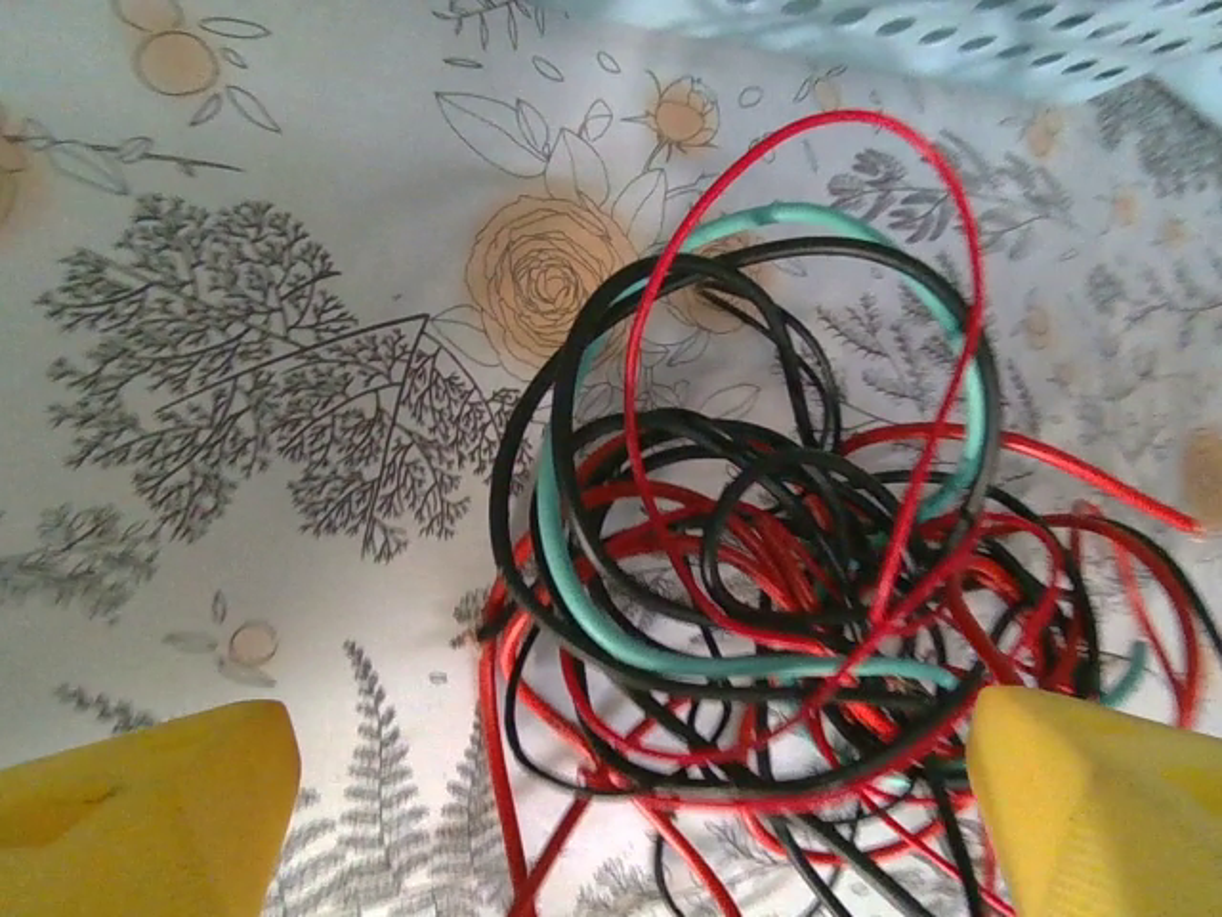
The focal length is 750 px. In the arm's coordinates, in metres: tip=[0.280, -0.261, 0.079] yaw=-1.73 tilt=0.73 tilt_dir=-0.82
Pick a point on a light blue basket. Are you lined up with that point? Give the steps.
Light blue basket: pixel (1037, 48)
Going straight down, the gripper lands at: (485, 665)
Offset right in the picture ~ 0.138 m
Offset up in the picture ~ 0.152 m
Picture right, in the arm's axes = (cos(yaw), sin(yaw)) = (cos(-1.73), sin(-1.73)) = (-0.159, -0.987)
Picture up, in the arm's axes = (-sin(yaw), cos(yaw)) = (0.987, -0.159)
Move = offset right * picture right + offset up * picture up = 0.138 * (-0.159, -0.987) + 0.152 * (0.987, -0.159) = (0.128, -0.160) m
New position = tip + move = (0.280, -0.261) + (0.128, -0.160) = (0.408, -0.421) m
Distance to move = sqrt(0.128**2 + (-0.160)**2) = 0.205 m
Lined up (within 0.02 m)? 0.205 >= 0.02, so no
